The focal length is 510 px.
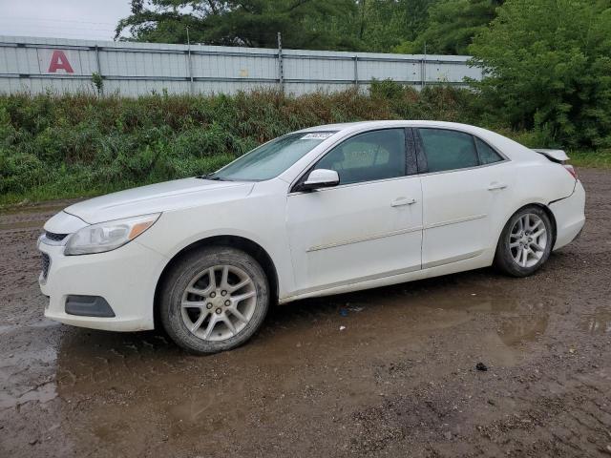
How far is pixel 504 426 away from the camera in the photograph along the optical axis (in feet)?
8.67

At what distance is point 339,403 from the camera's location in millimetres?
2920

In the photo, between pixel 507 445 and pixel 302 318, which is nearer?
pixel 507 445

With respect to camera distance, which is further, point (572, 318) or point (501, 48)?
point (501, 48)

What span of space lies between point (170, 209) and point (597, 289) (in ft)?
12.4

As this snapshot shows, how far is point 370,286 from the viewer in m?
4.14

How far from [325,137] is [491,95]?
15.7 meters

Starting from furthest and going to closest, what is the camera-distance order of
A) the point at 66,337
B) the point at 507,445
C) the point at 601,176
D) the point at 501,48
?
the point at 501,48 > the point at 601,176 > the point at 66,337 > the point at 507,445

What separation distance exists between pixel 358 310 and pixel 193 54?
15.1 m

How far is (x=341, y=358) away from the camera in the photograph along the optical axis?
348 cm

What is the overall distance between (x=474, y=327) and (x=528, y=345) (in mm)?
435

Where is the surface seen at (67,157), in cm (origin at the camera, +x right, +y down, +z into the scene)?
(-573, -171, 1234)

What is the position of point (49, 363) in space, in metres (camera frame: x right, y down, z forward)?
(-1.78, 0.93, 3.56)

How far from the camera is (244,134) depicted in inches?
578

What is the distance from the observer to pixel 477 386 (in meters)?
3.03

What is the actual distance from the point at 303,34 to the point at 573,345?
1224 inches

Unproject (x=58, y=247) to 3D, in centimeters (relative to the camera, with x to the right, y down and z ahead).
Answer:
(-164, 12, 341)

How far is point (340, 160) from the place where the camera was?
4.11 metres

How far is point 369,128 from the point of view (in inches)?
171

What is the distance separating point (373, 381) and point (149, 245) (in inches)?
65.6

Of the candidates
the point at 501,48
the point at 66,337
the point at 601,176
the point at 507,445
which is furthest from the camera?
the point at 501,48

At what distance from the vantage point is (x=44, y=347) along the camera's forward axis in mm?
3809

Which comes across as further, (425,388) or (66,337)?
(66,337)
